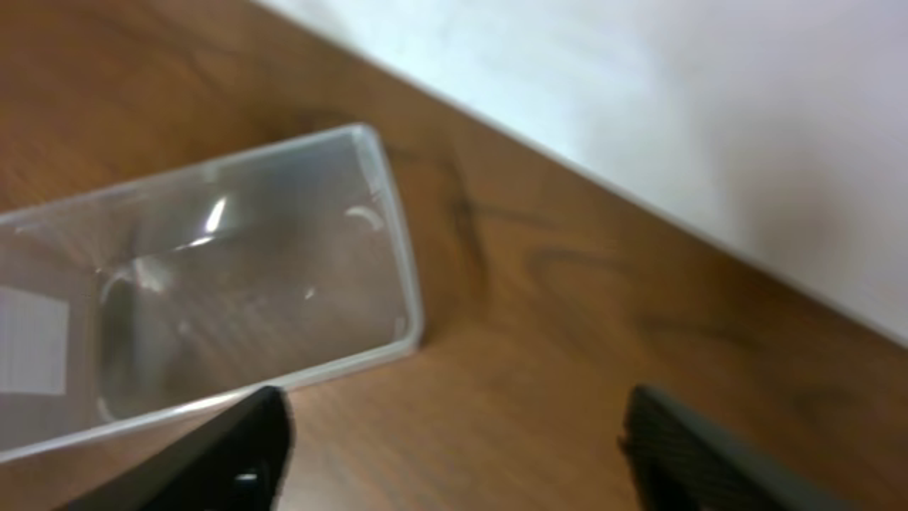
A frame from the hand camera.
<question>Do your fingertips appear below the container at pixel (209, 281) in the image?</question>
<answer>Yes</answer>
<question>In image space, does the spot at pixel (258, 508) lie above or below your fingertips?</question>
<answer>Below</answer>
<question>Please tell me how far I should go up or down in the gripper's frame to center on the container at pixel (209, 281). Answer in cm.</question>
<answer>13.4 cm down</answer>
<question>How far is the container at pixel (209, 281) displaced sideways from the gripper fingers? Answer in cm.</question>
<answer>23.1 cm to the left</answer>
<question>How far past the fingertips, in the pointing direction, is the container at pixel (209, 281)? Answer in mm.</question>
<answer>About 312 mm</answer>
